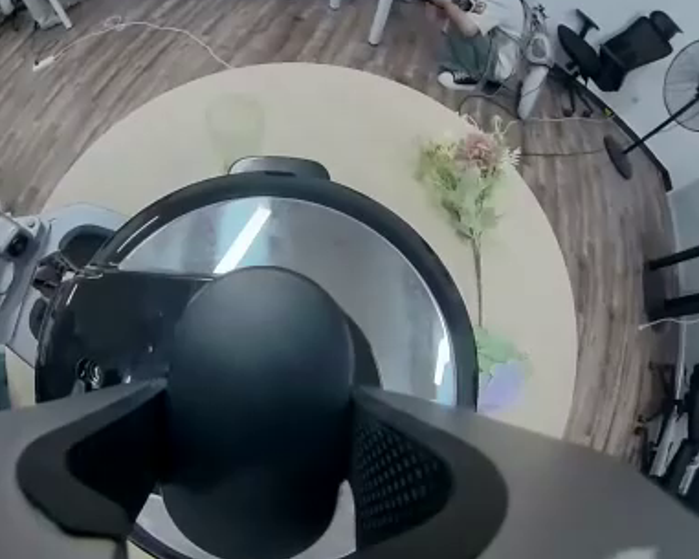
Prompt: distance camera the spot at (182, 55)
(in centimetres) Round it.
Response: 122 centimetres

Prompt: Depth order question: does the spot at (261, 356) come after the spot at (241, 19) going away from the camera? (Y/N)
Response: N

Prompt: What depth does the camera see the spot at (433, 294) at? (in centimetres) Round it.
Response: 17 centimetres

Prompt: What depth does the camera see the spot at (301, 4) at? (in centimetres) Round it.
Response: 154 centimetres

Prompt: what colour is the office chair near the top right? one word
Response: black

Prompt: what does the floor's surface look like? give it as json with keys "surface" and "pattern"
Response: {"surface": "floor", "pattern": "wood-grain planks"}

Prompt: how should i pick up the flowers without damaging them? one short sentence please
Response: grip them gently by the stem and keep clear of the petals.

